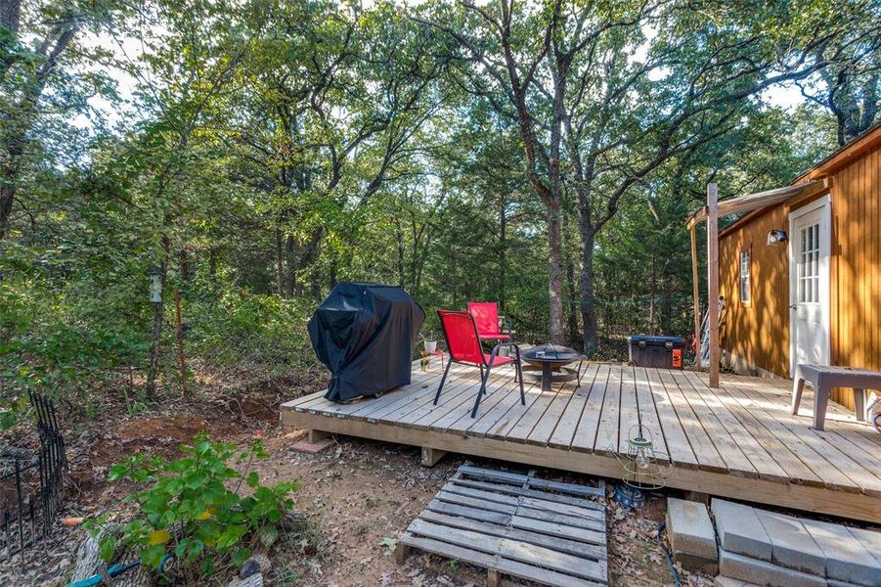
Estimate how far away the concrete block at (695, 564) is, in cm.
183.6
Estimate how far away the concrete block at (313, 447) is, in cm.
327.9
